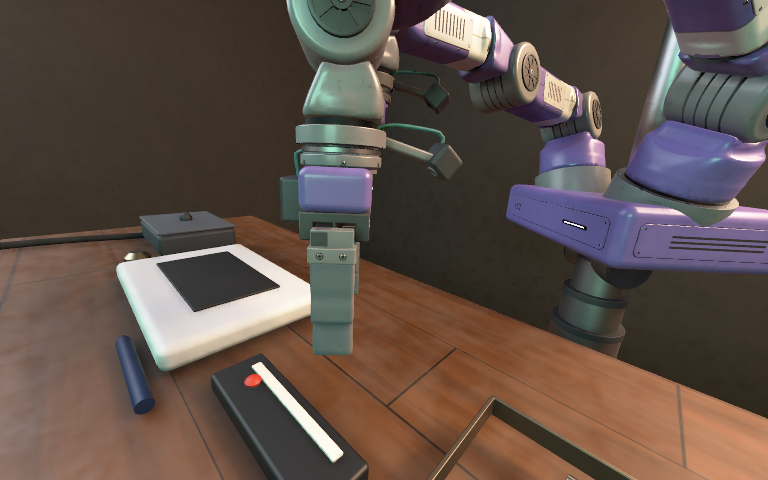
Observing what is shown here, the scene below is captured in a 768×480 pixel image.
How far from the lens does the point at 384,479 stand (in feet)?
0.744

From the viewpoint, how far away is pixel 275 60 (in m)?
2.219

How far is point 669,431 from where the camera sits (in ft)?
0.937

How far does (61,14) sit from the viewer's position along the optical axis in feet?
4.720

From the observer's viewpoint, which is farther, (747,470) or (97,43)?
(97,43)

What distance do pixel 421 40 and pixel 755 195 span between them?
5.440 ft

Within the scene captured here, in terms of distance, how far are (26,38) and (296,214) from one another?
2.209m

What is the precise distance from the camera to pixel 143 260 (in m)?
0.534

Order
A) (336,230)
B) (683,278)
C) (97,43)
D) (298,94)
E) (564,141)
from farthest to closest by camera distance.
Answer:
1. (298,94)
2. (97,43)
3. (683,278)
4. (564,141)
5. (336,230)

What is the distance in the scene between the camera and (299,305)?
42.2 cm

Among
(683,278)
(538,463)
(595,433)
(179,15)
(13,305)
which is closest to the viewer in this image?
(538,463)

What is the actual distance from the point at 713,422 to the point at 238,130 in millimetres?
2528

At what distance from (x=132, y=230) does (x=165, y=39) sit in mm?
1594

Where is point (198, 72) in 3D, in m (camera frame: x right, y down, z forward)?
(-1.210, -1.093, 1.890)

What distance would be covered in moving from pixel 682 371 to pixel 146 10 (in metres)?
3.408

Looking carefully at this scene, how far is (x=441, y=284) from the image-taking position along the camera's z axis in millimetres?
2270

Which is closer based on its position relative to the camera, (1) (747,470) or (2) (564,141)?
(1) (747,470)

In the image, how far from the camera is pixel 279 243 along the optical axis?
31.51 inches

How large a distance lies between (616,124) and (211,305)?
6.009 feet

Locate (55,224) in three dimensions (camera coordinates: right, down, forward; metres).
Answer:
(-1.794, -0.085, 1.582)

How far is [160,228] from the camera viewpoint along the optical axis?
661 mm

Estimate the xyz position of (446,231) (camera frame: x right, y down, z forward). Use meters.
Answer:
(0.467, -0.063, 2.164)

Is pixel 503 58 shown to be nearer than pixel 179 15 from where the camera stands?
Yes
